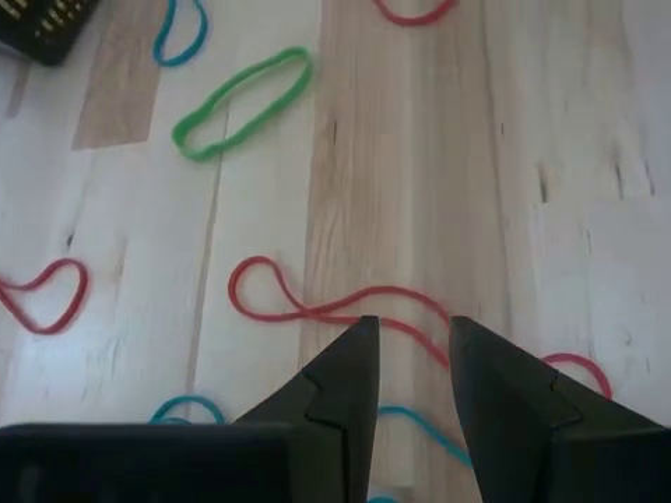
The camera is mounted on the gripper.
The lateral offset of the black basket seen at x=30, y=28 from the gripper fingertips is 187 millimeters to the left.
Measured along the approach axis, the fingertips are short of the black basket by 159 millimeters.
